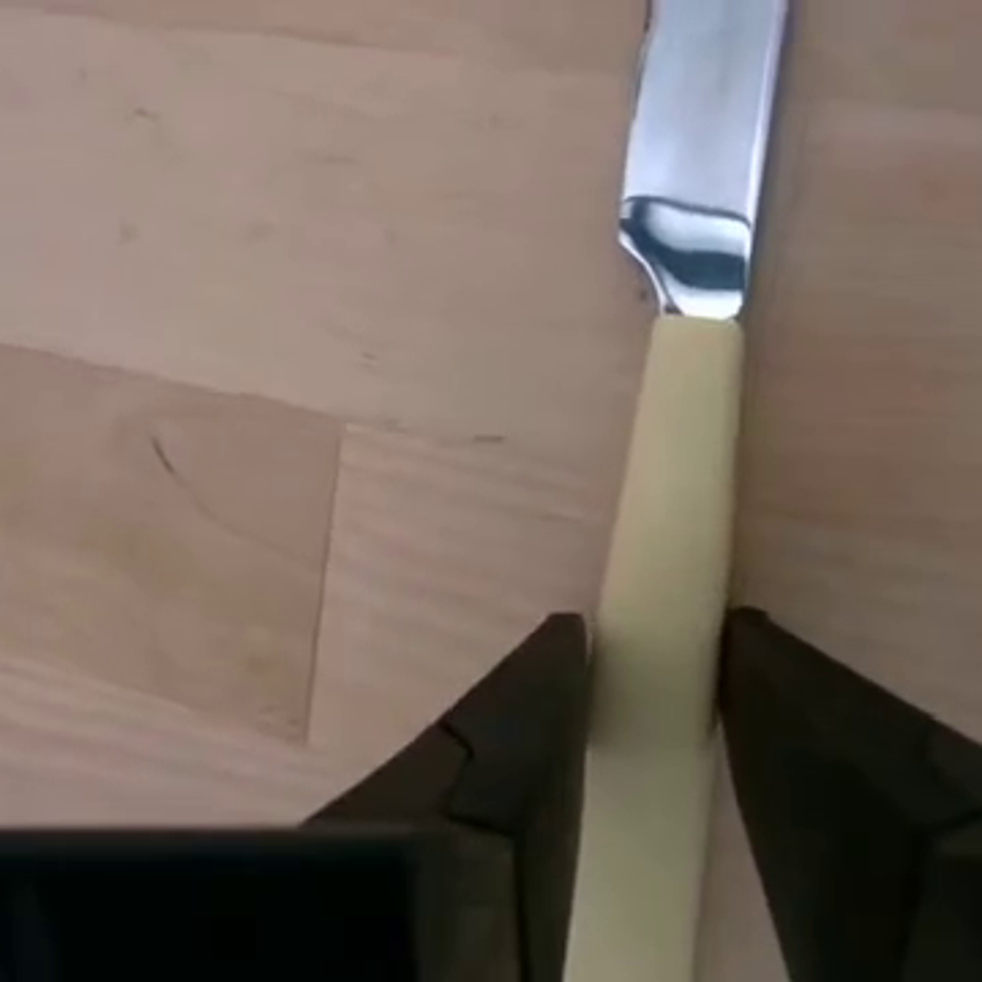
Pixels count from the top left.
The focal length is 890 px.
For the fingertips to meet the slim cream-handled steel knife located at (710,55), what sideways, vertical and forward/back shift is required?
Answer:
right: 5 mm; up: 66 mm; forward: 6 mm
